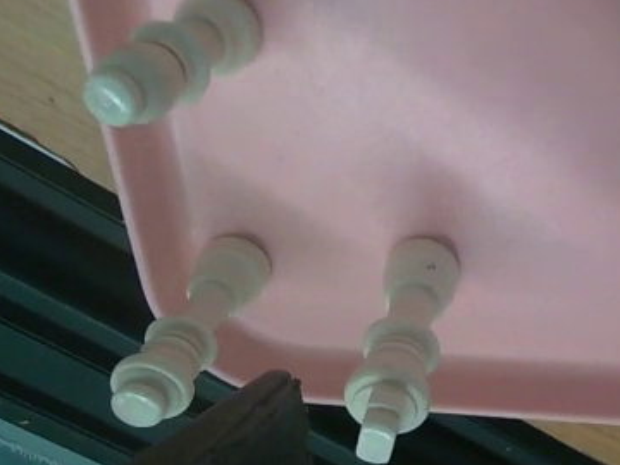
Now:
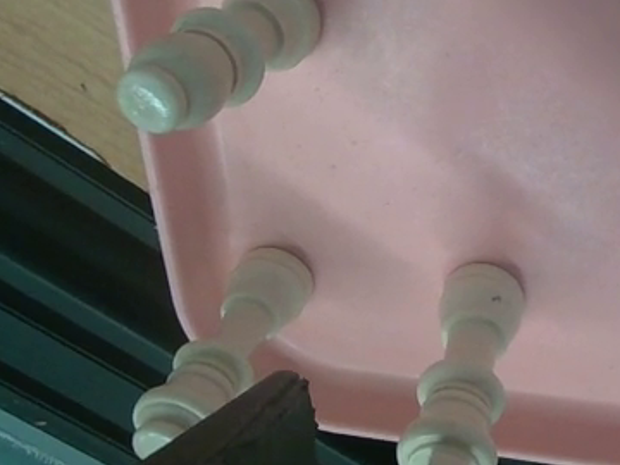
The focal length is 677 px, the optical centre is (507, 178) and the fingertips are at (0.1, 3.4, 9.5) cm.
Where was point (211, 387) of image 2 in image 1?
[181, 355]
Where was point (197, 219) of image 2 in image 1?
[160, 212]
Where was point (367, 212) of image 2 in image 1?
[314, 198]
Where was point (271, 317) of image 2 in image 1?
[232, 297]
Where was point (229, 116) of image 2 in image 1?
[184, 117]
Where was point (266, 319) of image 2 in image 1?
[227, 298]
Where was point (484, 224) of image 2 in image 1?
[418, 202]
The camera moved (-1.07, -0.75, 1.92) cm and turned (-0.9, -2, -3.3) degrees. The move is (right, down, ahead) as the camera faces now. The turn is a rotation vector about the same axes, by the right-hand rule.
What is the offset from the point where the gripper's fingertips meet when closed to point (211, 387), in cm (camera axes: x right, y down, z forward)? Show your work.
In image 1: (181, 355)
Lens distortion: small
With the camera's turn undone = (181, 355) rotated by (0.9, 2, 3.3) degrees = (202, 323)
Shift in y = 323 − 387 = -64 px
Pixels from centre = 323 − 178 = 145 px
Depth = (focal length × move down − pixels from centre × move ahead) / shift = (677 × (-0.75) − 145 × 1.92) / (-64) = (-507.75 − 278.4) / (-64) = -786.15 / (-64) = 12.3 cm
Right of the camera = (x − centre x) × depth / focal length = (211 − 507) × 12.3 / 677 = -5.4 cm
Down from the camera = (y − centre y) × depth / focal length = (387 − 178) × 12.3 / 677 = 3.8 cm
Offset = (right, down, depth) − fingertips = (-5.4, 3.8, 12.3) − (0.1, 3.4, 9.5) = (-5.5, 0.4, 2.8) cm
If I closed now, would that point be between the fingertips? no
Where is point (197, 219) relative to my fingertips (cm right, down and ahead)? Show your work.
In image 1: (160, 212)
Lens distortion: small
With the camera's turn undone = (160, 212) rotated by (0.9, 2, 3.3) degrees = (188, 182)
Shift in y = 182 − 219 = -37 px
Pixels from centre = 182 − 178 = 4 px
Depth = (focal length × move down − pixels from centre × move ahead) / shift = (677 × (-0.75) − 4 × 1.92) / (-37) = (-507.75 − 7.68) / (-37) = -515.43 / (-37) = 13.9 cm
Right of the camera = (x − centre x) × depth / focal length = (197 − 507) × 13.9 / 677 = -6.4 cm
Down from the camera = (y − centre y) × depth / focal length = (219 − 178) × 13.9 / 677 = 0.8 cm
Offset = (right, down, depth) − fingertips = (-6.4, 0.8, 13.9) − (0.1, 3.4, 9.5) = (-6.5, -2.6, 4.4) cm
If I closed now, would that point be between the fingertips? no
